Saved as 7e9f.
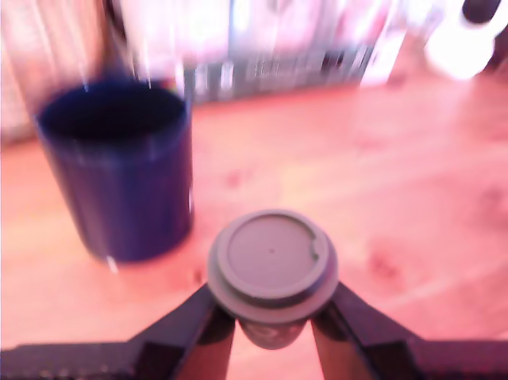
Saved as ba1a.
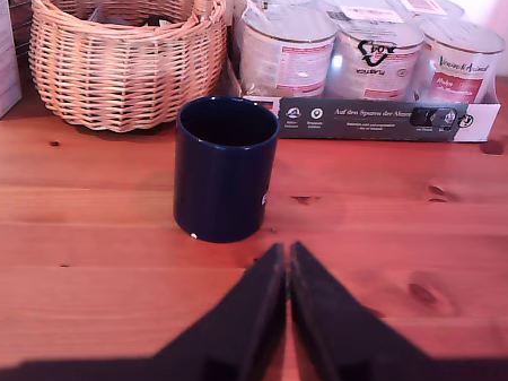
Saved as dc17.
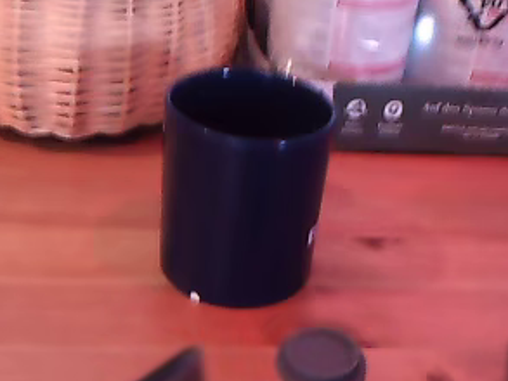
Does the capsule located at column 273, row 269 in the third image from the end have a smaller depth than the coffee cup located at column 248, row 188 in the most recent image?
Yes.
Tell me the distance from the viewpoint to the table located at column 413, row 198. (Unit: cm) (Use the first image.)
Around 30.9 centimeters.
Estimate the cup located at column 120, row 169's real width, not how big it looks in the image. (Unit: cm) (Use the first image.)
Around 7.3 centimeters.
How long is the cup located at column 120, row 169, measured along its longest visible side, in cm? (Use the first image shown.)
Around 11.6 centimeters.
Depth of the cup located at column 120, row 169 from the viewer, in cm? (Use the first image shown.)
Around 17.7 centimeters.
